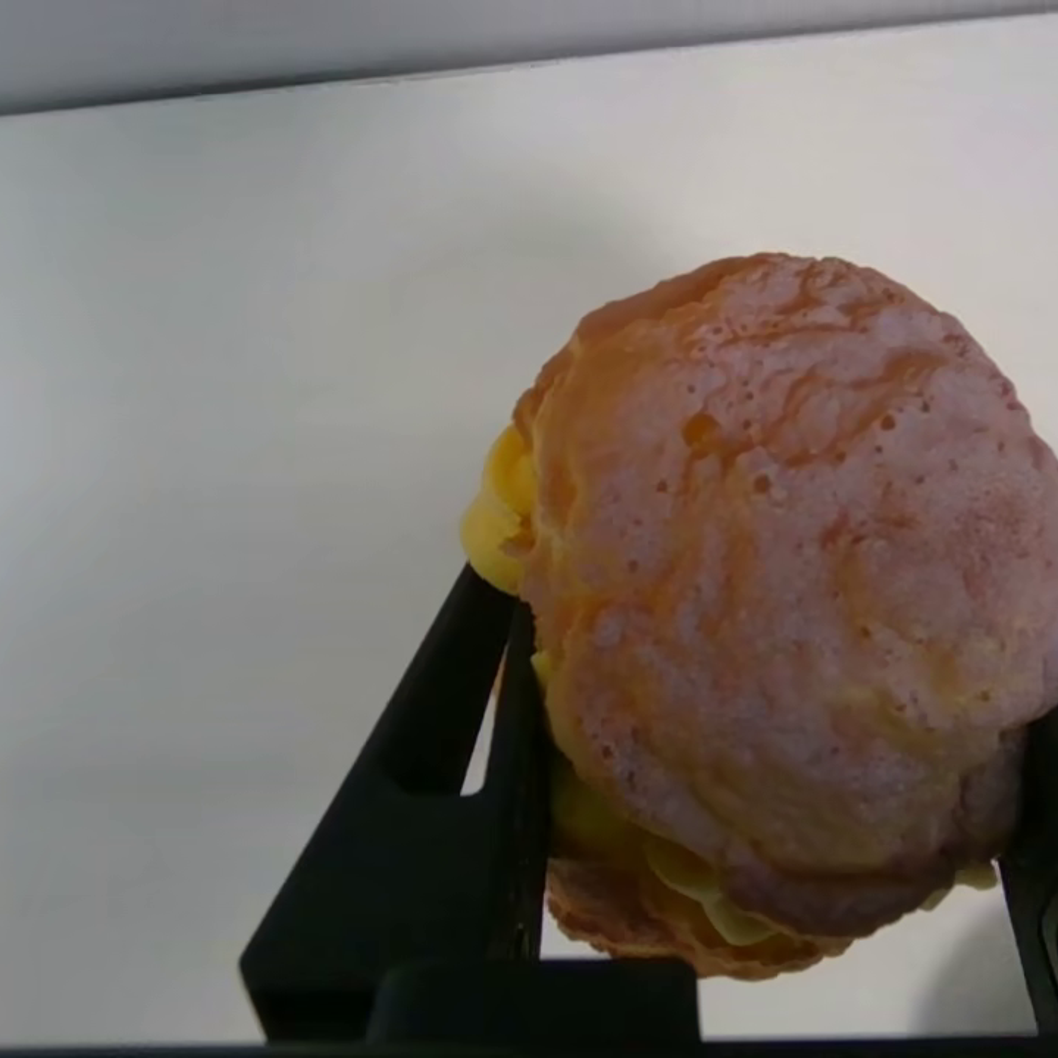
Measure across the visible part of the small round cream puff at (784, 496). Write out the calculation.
Physical size ~ 7.2 cm
Edges: (750, 256), (848, 944)
Apparent size = sqrt((848 - 750)**2 + (944 - 256)**2) = 695 px
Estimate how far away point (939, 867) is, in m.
0.090
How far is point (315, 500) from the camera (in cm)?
21.2
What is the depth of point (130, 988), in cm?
21.3
